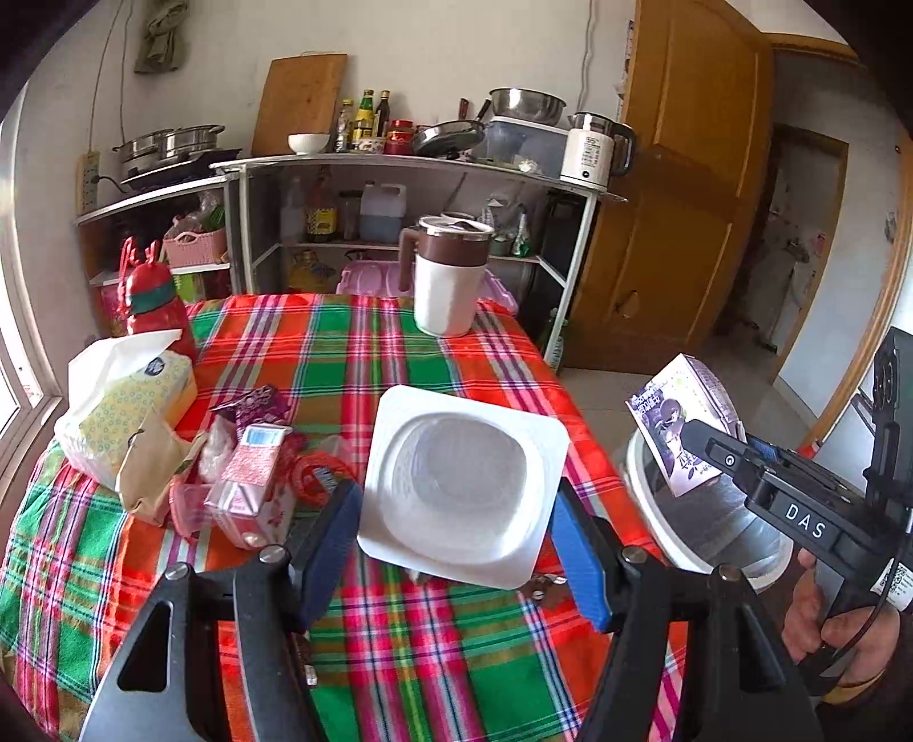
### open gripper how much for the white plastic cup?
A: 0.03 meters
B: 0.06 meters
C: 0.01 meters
B

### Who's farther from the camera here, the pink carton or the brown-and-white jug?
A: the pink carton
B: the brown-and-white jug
B

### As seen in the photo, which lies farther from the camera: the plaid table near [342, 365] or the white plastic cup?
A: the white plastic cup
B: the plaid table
B

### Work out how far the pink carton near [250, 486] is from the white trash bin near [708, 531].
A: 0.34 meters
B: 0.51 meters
B

